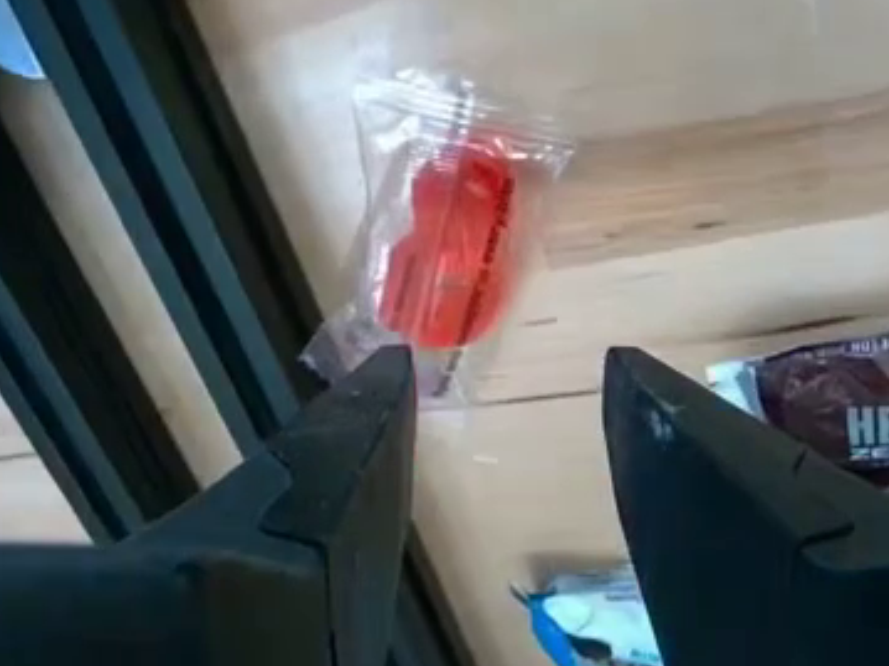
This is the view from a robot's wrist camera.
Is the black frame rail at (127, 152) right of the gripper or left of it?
left
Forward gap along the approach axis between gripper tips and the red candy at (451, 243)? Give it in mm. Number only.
43
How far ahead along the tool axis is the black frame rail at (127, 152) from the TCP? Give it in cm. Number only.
4.7
